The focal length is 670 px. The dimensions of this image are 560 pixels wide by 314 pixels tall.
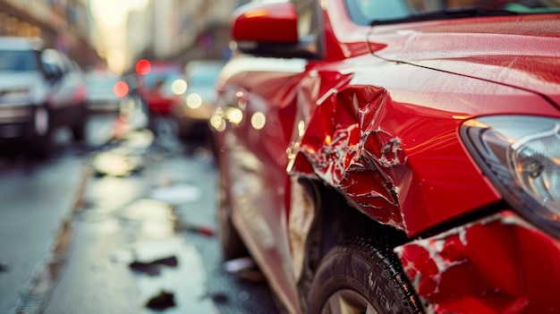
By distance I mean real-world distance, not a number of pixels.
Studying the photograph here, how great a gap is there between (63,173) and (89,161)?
1.63m

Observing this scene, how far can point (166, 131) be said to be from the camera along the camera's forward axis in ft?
58.1

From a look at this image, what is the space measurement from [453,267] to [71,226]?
5.07 meters

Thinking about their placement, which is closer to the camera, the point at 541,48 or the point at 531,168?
the point at 531,168

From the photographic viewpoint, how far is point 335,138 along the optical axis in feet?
7.11

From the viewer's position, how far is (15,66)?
11234mm

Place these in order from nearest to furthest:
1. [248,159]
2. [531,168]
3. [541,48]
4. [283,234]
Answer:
[531,168]
[541,48]
[283,234]
[248,159]

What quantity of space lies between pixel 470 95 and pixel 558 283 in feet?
1.69

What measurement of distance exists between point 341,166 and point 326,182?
0.16 meters

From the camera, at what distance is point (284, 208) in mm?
2721

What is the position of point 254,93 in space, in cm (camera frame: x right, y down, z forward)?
(-14, -34, 365)

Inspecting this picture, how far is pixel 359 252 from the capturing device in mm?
2039

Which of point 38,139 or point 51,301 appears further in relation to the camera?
point 38,139

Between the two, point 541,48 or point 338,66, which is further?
point 338,66

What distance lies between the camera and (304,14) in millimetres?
3426

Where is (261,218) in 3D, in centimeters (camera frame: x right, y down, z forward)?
(-9, 31, 335)

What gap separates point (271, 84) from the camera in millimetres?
3311

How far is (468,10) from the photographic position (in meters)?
2.82

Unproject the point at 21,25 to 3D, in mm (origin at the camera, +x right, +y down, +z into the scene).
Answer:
(-18635, -9463, 48375)

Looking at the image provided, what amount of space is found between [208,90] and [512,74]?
1202cm

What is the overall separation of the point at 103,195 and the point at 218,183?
2.99m

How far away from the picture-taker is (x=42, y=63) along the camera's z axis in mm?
11594

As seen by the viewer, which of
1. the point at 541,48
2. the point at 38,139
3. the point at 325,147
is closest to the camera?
the point at 541,48
